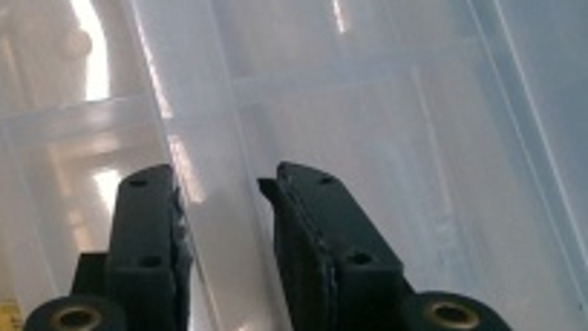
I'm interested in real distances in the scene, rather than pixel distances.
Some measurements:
* **point-to-point distance the spot at pixel (142, 257)–the spot at pixel (122, 274):** 0.004m.
* **the spot at pixel (442, 318) distance to camera:** 0.073m.
* **the spot at pixel (174, 312)–the spot at pixel (361, 251) distance:** 0.025m.
* **the spot at pixel (361, 251) depth (from camera):** 0.083m.
* **the spot at pixel (108, 274) camera depth:** 0.076m.
* **measured depth of the spot at pixel (174, 312):** 0.077m.
* **measured depth of the spot at pixel (122, 274):** 0.075m.
* **lens-to-spot at pixel (528, 47) distance:** 0.270m.
